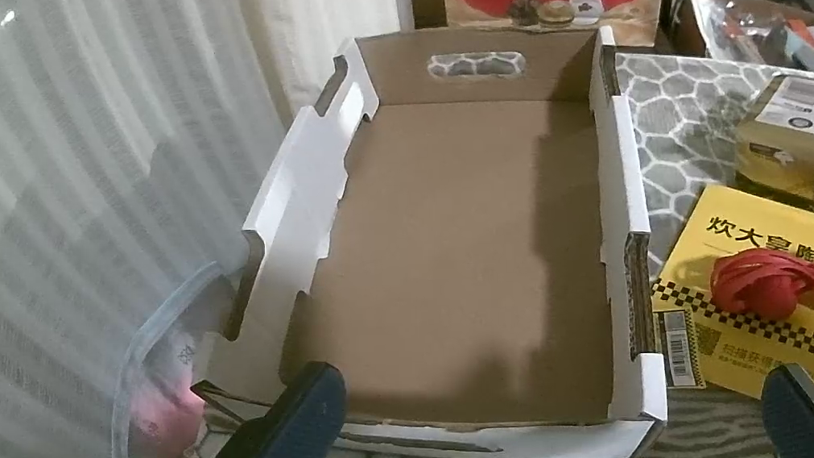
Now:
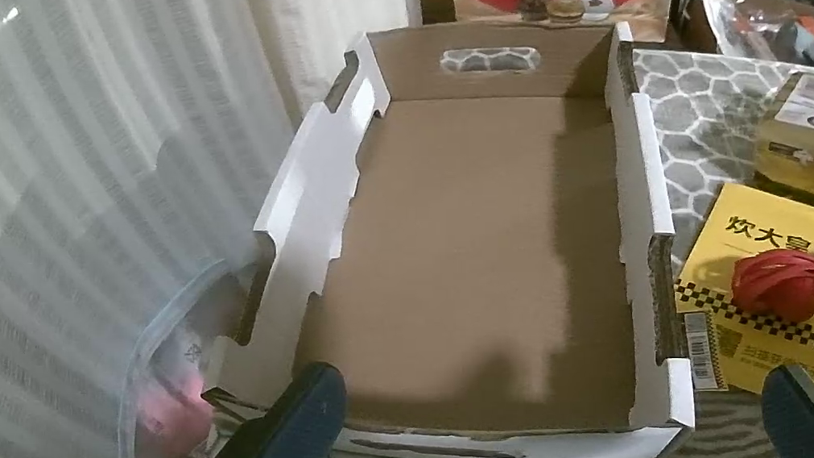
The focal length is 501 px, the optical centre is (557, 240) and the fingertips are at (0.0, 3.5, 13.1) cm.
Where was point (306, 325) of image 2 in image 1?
[294, 322]
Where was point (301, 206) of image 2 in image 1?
[289, 207]
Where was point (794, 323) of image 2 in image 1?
[773, 322]
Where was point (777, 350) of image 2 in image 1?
[756, 348]
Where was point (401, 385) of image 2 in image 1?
[388, 381]
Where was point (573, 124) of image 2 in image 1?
[558, 127]
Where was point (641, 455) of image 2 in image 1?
[618, 450]
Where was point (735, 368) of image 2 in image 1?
[713, 366]
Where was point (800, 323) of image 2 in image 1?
[779, 322]
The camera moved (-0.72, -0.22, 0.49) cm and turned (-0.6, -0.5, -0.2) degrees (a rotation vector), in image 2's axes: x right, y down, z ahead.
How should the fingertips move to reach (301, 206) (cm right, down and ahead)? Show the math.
Same point in image 1: (289, 207)
Lens distortion: too large to triangulate
Depth ≈ 20.9 cm
Right of the camera ≈ -11.8 cm
Down from the camera ≈ -1.6 cm
From the fingertips = (right, down, depth) - fingertips = (-11.8, -1.6, 20.9) - (0.0, 3.5, 13.1) = (-11.8, -5.1, 7.8) cm
Between the fingers? no
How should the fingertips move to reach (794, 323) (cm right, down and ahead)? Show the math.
Same point in image 1: (773, 322)
Lens distortion: too large to triangulate
Depth ≈ 20.6 cm
Right of the camera ≈ 10.7 cm
Down from the camera ≈ 3.8 cm
From the fingertips = (right, down, depth) - fingertips = (10.7, 3.8, 20.6) - (0.0, 3.5, 13.1) = (10.7, 0.3, 7.5) cm
Between the fingers? no
